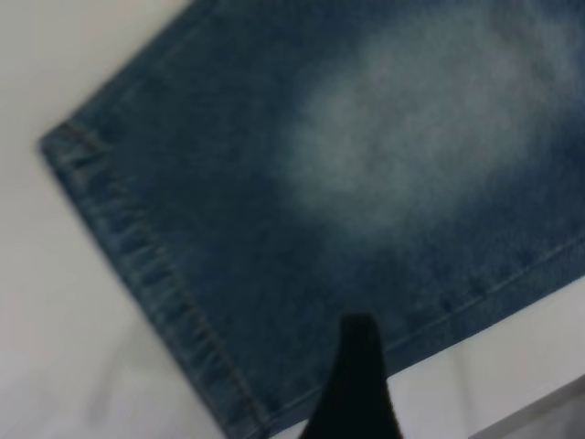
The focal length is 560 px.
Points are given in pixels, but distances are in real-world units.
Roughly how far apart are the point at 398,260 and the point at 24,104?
166mm

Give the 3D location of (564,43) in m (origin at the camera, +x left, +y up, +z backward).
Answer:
(-0.119, 0.082, -0.254)

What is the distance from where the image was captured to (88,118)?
0.760 feet

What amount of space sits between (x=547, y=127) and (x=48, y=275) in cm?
22.5

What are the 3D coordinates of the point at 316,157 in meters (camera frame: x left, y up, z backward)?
(-0.008, 0.030, -0.243)

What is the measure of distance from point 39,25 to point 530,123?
8.29 inches

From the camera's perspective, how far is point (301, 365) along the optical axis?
9.57 inches

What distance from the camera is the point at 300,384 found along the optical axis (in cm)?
24.3

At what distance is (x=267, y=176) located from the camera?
0.240 m

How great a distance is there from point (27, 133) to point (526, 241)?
0.218m

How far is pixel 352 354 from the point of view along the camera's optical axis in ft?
0.344

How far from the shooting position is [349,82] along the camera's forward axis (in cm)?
24.4

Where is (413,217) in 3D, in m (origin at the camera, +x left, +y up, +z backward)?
(-0.051, 0.004, -0.249)

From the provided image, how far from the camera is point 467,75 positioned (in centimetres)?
25.0

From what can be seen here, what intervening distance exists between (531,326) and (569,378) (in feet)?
0.099

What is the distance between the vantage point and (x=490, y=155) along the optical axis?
0.829 feet

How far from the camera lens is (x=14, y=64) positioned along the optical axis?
22.0cm

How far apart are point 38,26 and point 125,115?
4.5 centimetres
